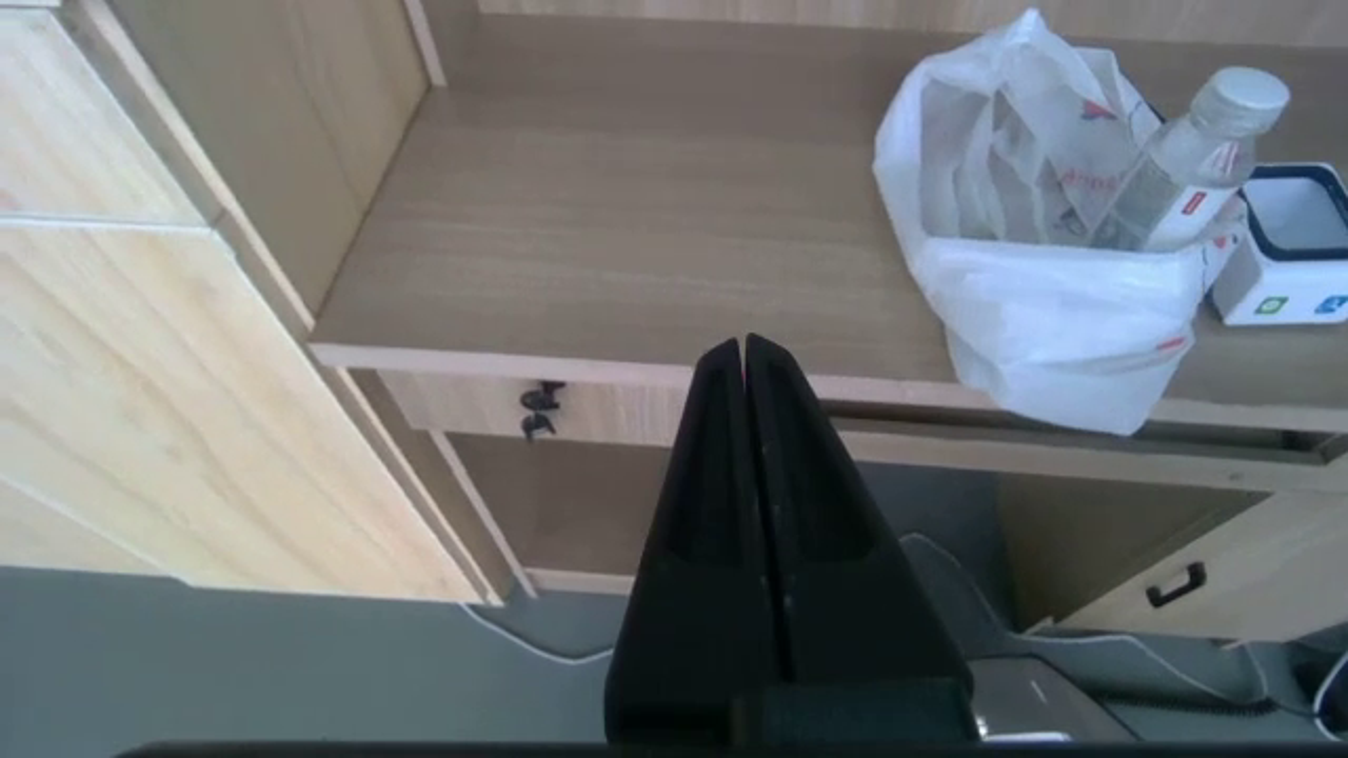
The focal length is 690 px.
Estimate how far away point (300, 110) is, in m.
0.455
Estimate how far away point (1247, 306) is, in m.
0.469
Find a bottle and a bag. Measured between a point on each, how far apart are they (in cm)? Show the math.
Bottle: pixel (1195, 161), depth ≈ 36.8 cm
Bag: pixel (1018, 125), depth ≈ 57.9 cm
Offset in the image plane ≈ 10.0 cm
Depth offset = 57.9 − 36.8 = 21.1 cm
Total distance = √(offset in the image plane² + depth offset²) = √(10.0² + 21.1²) = 23.3 cm
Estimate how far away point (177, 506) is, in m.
0.716
